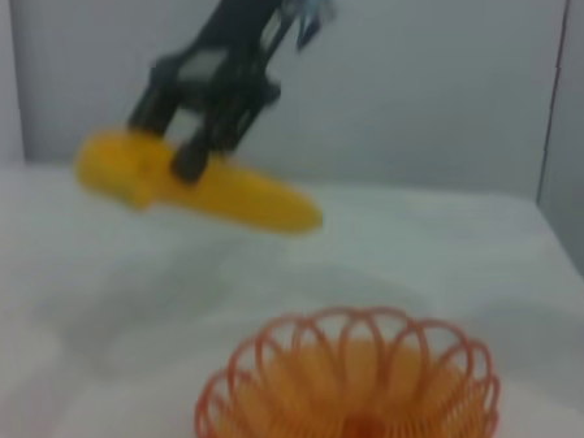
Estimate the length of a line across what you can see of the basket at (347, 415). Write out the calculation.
True size ~ 12.7 cm
Edges: (195, 416), (497, 416)
Apparent size = 497 - 195 = 302 px
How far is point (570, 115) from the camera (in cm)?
89.8
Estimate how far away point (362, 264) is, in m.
0.63
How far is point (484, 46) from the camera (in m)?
0.89
